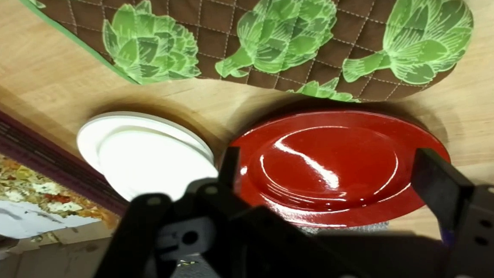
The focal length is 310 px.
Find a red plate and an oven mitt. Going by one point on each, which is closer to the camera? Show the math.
Red plate: at (327, 159), depth ≈ 36.4 cm
Oven mitt: at (344, 35), depth ≈ 21.2 cm
Compare the depths: 21.2 < 36.4
Closer to the camera: oven mitt
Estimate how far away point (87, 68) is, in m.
0.289
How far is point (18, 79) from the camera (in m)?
0.307
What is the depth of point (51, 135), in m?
0.373
